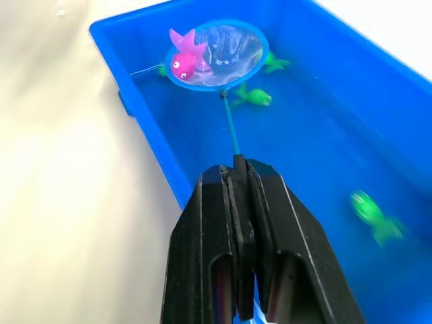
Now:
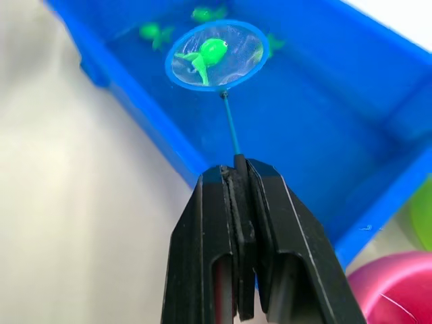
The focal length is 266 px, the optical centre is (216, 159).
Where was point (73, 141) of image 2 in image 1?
[79, 139]
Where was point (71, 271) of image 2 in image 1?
[38, 263]
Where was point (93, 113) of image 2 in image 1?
[104, 117]
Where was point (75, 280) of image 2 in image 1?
[38, 273]
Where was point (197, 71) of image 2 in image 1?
moved
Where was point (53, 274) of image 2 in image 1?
[21, 263]
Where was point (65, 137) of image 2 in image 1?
[73, 135]
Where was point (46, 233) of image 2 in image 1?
[28, 222]
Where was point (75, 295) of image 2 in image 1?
[32, 289]
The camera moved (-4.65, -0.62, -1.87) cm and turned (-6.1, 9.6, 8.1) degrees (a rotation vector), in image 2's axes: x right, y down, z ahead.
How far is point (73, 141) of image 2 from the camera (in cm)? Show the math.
In image 1: (79, 139)
Lens distortion: small
With the camera's turn undone = (79, 139) rotated by (6.1, -9.6, -8.1) degrees = (11, 132)
Disparity in x = 11 - 73 = -62 px
Pixels from centre = 11 - 216 = -205 px
Depth = (focal length × move right - pixels from centre × move ahead) / disparity = (266 × (-4.65) - (-205) × (-1.87)) / (-62) = (-1236.9 - 383.35) / (-62) = -1620.25 / (-62) = 26.1 cm
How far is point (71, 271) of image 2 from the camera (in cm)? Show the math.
In image 1: (38, 263)
Lens distortion: small
With the camera's turn undone = (38, 263) rotated by (6.1, -9.6, -8.1) degrees = (-8, 272)
Disparity in x = -8 - 71 = -79 px
Pixels from centre = -8 - 216 = -224 px
Depth = (focal length × move right - pixels from centre × move ahead) / disparity = (266 × (-4.65) - (-224) × (-1.87)) / (-79) = (-1236.9 - 418.88) / (-79) = -1655.78 / (-79) = 21.0 cm
